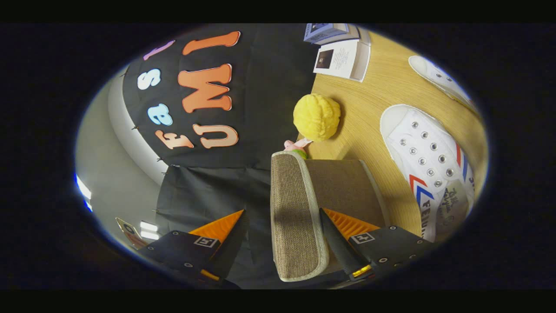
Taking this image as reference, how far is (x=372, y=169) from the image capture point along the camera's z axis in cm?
21.1

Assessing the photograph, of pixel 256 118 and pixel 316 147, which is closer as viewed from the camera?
pixel 316 147

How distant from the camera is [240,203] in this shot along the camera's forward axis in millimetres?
1044

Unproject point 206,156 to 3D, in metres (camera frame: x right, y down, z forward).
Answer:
(-0.602, -0.055, 1.034)

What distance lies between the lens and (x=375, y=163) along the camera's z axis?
0.205 m

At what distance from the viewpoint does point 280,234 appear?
12.8 cm

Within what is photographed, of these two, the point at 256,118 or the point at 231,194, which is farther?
the point at 231,194

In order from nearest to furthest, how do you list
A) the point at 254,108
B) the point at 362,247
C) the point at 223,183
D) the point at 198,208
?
1. the point at 362,247
2. the point at 254,108
3. the point at 198,208
4. the point at 223,183

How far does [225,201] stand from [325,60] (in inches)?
46.33

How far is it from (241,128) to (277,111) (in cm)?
25.6

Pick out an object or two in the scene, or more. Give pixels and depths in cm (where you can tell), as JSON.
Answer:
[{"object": "yellow ball-like toy", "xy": [317, 117], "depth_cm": 31.7}, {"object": "storage box", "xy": [348, 182]}, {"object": "white lace-less shoe", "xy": [428, 169]}, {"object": "black cloth wall", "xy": [260, 108], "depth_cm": 74.2}, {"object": "wooden table", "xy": [378, 100], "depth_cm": 18.4}]

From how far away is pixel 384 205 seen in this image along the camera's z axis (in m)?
0.165

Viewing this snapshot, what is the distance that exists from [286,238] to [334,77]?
0.483 meters

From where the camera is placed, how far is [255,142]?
3.161ft

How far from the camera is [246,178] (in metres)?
1.190

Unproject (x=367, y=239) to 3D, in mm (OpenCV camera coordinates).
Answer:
(56, 58, 67)

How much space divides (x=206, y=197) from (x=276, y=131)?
0.811 m

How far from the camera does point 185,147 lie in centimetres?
91.4
